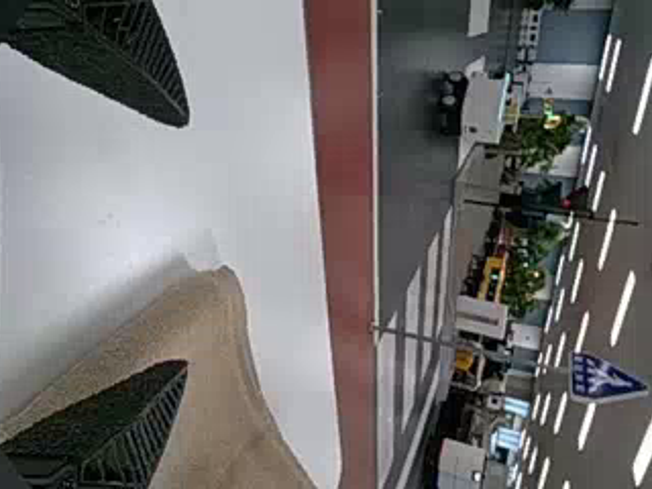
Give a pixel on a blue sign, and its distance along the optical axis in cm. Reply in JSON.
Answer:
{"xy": [602, 375], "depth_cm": 283.6}

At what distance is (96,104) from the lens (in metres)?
0.273

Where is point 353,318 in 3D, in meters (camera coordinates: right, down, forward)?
(0.218, 0.570, 3.387)

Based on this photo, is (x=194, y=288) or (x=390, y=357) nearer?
(x=194, y=288)

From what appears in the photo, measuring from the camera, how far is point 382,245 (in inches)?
146.27

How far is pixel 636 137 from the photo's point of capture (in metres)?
6.818

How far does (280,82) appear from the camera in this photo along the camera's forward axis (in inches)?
16.84

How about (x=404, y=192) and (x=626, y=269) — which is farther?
(x=626, y=269)

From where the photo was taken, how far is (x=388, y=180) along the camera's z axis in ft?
11.820

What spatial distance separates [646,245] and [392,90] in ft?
14.582

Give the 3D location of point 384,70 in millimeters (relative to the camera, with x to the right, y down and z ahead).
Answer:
(421, -1250, 3129)

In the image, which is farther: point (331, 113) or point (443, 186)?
point (443, 186)

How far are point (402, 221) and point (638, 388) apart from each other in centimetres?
228.9

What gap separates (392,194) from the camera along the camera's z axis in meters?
3.779

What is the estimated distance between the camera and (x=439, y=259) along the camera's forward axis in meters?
5.999

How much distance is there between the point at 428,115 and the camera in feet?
14.681

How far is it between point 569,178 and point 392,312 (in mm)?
10016

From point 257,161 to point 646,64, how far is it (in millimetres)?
9075
